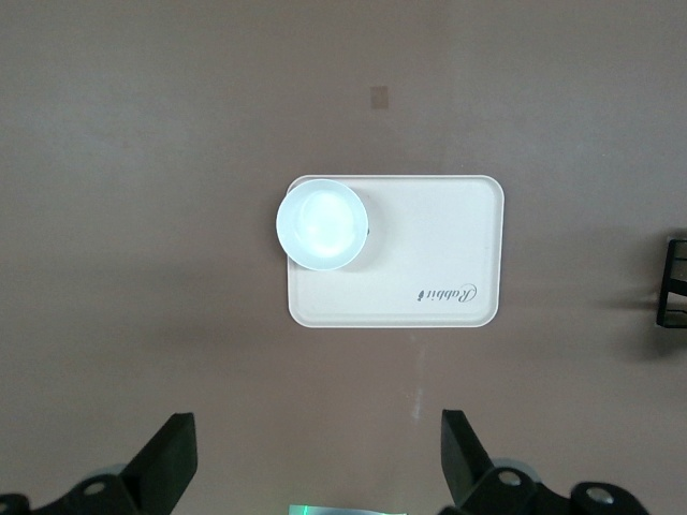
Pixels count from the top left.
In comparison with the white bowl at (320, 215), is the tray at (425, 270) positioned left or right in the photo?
Right.
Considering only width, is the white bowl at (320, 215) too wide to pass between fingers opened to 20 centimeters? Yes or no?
No.
